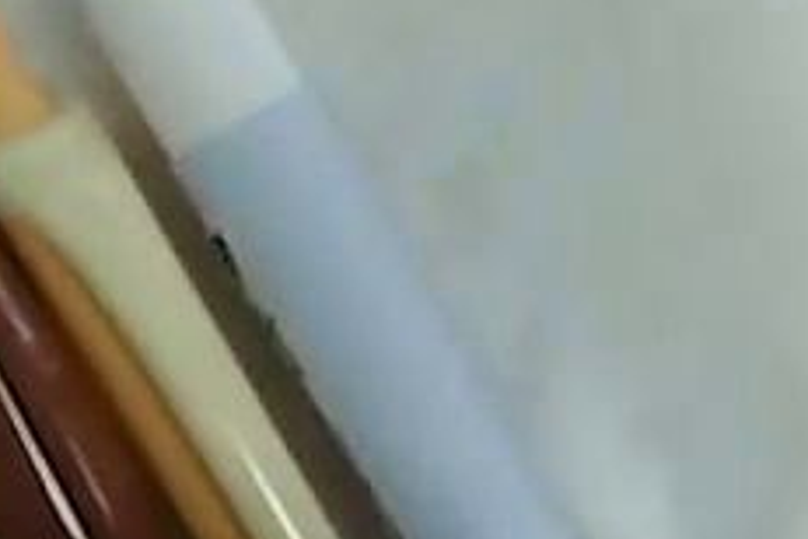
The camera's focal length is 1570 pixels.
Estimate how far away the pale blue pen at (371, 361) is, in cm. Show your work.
True size: about 1.2 cm
Edge pixels: (312, 396), (445, 319)
Size in the image = sqrt((445 - 312)^2 + (396 - 319)^2) = 154 px
Distance = focal length * true size / size in the image = 1570 * 1.2 / 154 = 12.2 cm
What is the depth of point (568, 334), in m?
0.126
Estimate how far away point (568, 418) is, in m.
0.128
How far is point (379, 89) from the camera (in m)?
0.121
